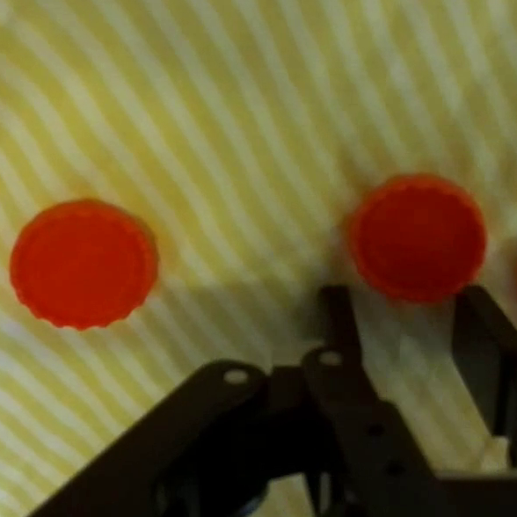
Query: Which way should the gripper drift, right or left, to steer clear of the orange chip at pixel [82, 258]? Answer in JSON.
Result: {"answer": "right"}
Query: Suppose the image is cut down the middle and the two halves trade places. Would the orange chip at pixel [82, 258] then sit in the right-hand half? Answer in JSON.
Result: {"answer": "yes"}
